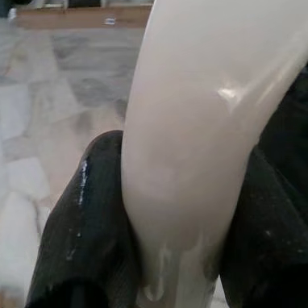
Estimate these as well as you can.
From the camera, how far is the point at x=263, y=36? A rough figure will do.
Roughly 0.08 meters.
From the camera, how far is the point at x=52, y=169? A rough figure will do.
Roughly 1.01 meters.
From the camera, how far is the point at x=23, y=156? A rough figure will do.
Roughly 1.04 meters.
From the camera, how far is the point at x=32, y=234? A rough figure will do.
Roughly 0.85 meters.
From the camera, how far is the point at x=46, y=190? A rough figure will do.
Roughly 0.95 meters.
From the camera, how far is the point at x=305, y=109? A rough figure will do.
Roughly 0.91 meters.
